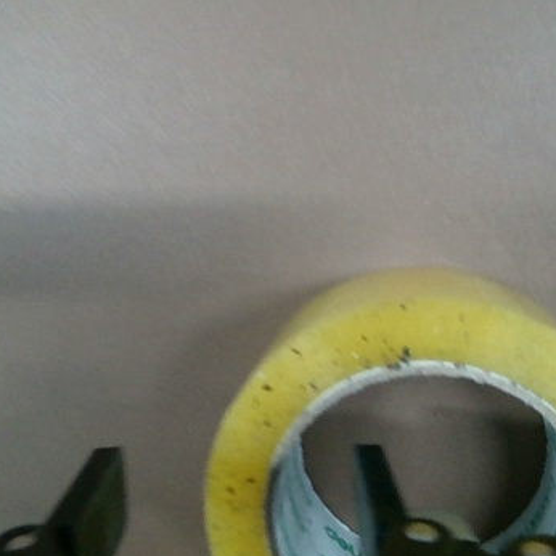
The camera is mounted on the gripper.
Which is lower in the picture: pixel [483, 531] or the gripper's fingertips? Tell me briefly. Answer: Pixel [483, 531] is lower in the picture.
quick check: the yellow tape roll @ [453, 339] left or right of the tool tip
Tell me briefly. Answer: The yellow tape roll @ [453, 339]? right.
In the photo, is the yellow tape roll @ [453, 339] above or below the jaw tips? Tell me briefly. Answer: The yellow tape roll @ [453, 339] appears above the jaw tips in the photo.
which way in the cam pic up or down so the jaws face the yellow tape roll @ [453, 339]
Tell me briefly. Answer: Up from the camera's view.
